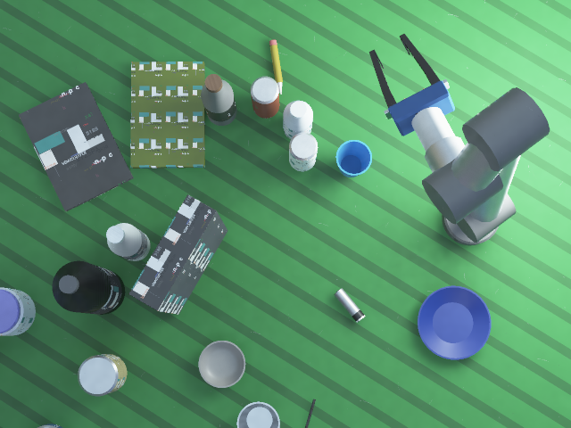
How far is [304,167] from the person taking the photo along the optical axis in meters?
1.92

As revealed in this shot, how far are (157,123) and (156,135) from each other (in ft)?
0.08

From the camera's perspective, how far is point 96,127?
197.3 centimetres

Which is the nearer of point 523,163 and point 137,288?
point 137,288

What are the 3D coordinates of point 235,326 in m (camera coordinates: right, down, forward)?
(-0.098, 0.218, 1.938)

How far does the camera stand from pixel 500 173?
1.52m

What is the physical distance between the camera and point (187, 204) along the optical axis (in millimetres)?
1639

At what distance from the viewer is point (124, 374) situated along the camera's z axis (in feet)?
6.21

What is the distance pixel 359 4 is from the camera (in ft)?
6.61

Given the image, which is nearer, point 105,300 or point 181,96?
point 105,300

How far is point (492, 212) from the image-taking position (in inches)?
68.34

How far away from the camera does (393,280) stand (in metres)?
1.95

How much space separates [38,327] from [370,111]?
77.5 centimetres

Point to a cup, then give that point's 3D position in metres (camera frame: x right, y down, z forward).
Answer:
[353, 158], at (0.134, -0.110, 1.973)

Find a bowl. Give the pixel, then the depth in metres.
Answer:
[221,364], 1.926 metres

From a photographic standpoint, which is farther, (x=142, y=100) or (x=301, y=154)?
(x=142, y=100)

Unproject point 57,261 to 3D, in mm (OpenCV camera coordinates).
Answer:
(-444, 93, 1954)

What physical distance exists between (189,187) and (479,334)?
63.1cm

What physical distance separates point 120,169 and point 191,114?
6.92 inches
